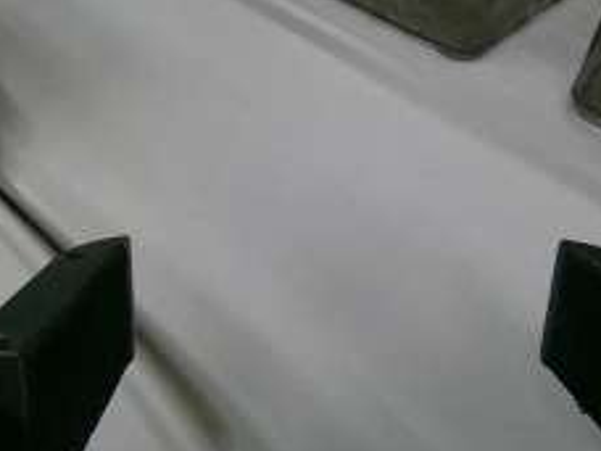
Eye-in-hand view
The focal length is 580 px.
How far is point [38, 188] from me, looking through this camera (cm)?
18.8 centimeters

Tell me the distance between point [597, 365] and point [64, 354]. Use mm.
76 millimeters

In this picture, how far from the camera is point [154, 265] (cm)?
16.6 centimeters

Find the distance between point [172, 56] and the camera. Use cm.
23.2 centimeters

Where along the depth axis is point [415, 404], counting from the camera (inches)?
5.4 inches

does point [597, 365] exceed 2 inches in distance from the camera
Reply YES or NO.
YES

